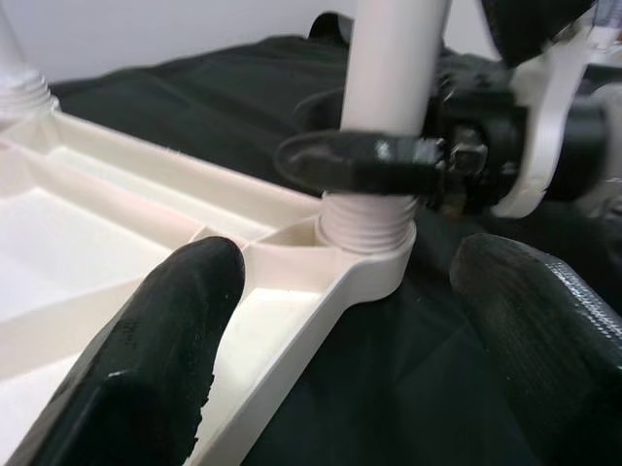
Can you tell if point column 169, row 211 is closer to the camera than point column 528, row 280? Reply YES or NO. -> NO.
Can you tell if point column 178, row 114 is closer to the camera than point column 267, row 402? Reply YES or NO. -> NO.
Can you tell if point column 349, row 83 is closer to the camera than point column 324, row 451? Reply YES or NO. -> NO.
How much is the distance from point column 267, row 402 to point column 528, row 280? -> Approximately 4.8 inches.
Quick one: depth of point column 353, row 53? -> Approximately 6.9 inches.
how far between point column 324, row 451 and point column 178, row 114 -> Approximately 13.9 inches.
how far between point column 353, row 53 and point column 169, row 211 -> Approximately 5.7 inches.
